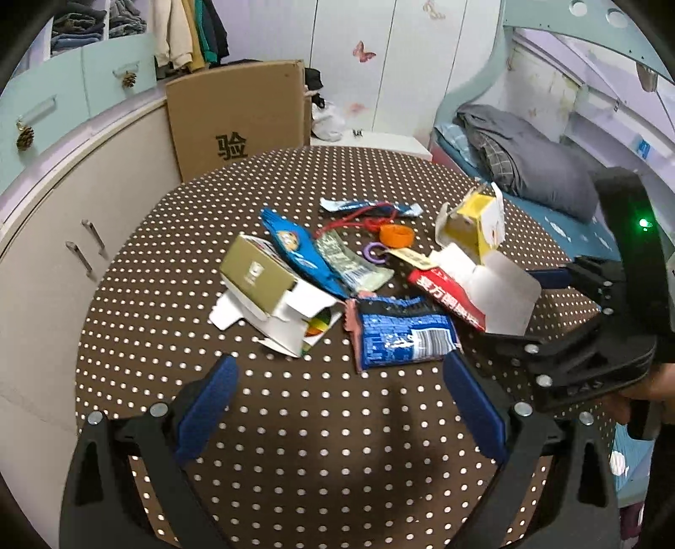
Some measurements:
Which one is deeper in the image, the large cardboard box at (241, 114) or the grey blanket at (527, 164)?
Farther: the grey blanket
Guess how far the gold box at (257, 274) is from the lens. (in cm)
Around 15.0 centimeters.
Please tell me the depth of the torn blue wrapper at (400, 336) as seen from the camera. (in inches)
I'd say 5.9 inches.
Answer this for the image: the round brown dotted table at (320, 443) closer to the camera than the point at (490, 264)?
Yes.
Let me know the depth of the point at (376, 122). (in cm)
Close to 132.9 centimeters.
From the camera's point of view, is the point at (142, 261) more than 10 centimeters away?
Yes.
